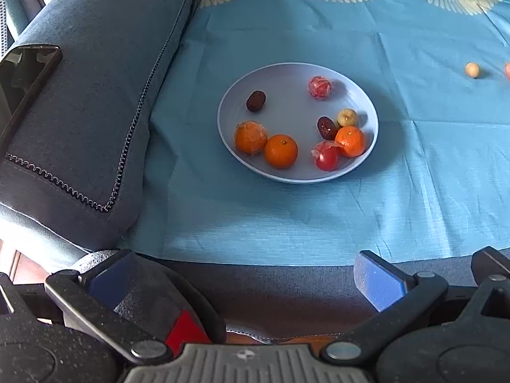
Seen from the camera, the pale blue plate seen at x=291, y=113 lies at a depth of 42.2 centimeters.
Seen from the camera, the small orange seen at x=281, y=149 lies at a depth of 36.3 centimeters.
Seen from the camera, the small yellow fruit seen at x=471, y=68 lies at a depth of 44.3 centimeters.
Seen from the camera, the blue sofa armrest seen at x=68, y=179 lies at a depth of 26.4 centimeters.
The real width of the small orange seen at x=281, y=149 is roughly 3.7 centimeters.
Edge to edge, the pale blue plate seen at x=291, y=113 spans 19.6 centimeters.
